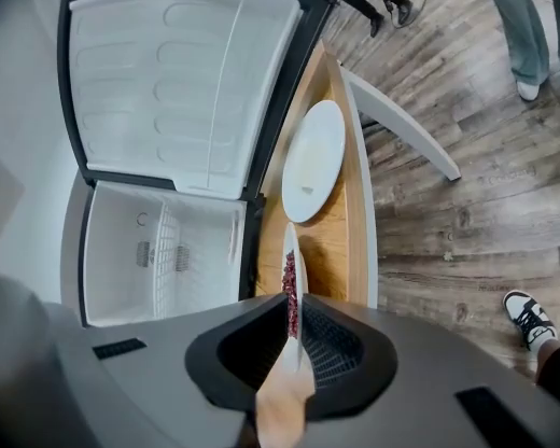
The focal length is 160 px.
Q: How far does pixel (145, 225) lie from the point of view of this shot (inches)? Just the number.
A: 19.9
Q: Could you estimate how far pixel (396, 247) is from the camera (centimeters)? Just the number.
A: 76.0
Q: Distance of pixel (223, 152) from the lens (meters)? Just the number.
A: 0.294
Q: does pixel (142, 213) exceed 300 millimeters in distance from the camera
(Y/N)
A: Y
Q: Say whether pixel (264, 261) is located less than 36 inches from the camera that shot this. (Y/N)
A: Y
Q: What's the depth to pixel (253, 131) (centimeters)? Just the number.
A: 22.3
